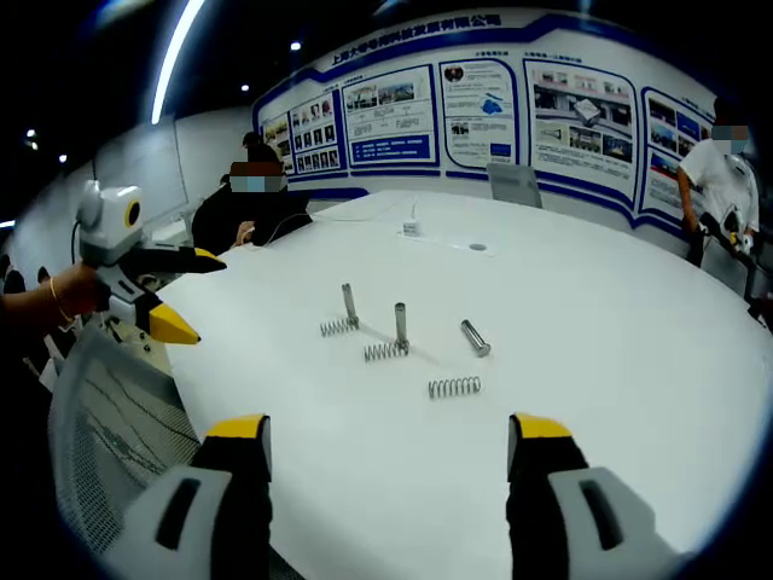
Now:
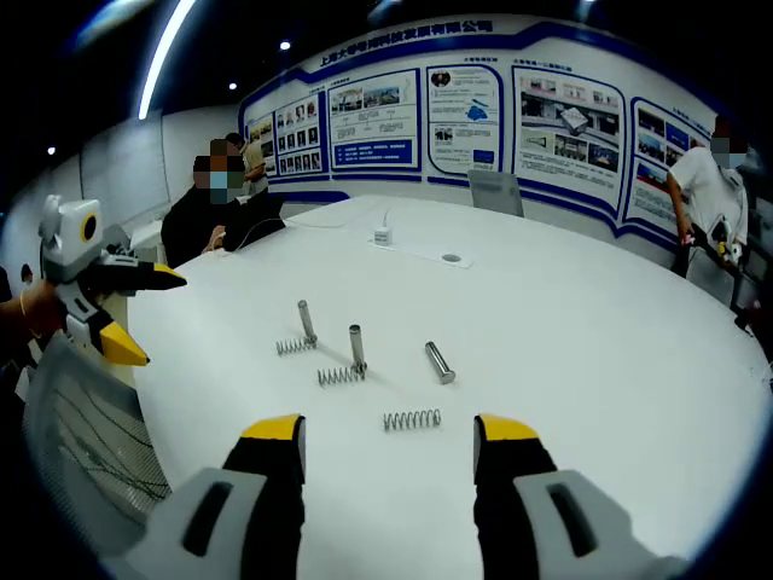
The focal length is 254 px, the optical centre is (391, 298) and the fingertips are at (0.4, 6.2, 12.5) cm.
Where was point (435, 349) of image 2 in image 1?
[471, 326]
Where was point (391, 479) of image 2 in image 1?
[437, 441]
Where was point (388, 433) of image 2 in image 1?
[432, 399]
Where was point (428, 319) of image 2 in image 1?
[461, 301]
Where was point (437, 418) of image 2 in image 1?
[477, 385]
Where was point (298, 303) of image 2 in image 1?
[342, 286]
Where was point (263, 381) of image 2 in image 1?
[310, 361]
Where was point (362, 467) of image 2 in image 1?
[409, 431]
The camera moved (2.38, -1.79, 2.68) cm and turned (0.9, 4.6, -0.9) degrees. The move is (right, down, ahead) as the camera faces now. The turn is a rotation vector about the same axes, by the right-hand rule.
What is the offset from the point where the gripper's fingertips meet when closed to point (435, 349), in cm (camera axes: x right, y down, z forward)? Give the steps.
Match in image 1: (471, 326)
Lens distortion: small
With the camera's turn undone = (471, 326) rotated by (-0.9, -4.6, 0.9) degrees = (449, 330)
Shift in y = 330 - 349 = -19 px
Pixels from centre = 330 - 298 = 32 px
Depth = (focal length * move down - pixels from centre * move ahead) / shift = (254 * (-1.79) - 32 * 2.68) / (-19) = (-454.66 - 85.76) / (-19) = -540.42 / (-19) = 28.4 cm
Right of the camera ≈ 5.1 cm
Down from the camera ≈ 5.9 cm
From the fingertips = (right, down, depth) - fingertips = (5.1, 5.9, 28.4) - (0.4, 6.2, 12.5) = (4.7, -0.3, 15.9) cm
Between the fingers? no
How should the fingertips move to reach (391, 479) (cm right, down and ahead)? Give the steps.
Match in image 1: (437, 441)
Lens distortion: too large to triangulate
Depth ≈ 16.9 cm
Right of the camera ≈ 0.1 cm
Down from the camera ≈ 14.7 cm
From the fingertips = (right, down, depth) - fingertips = (0.1, 14.7, 16.9) - (0.4, 6.2, 12.5) = (-0.3, 8.5, 4.4) cm
Between the fingers? no
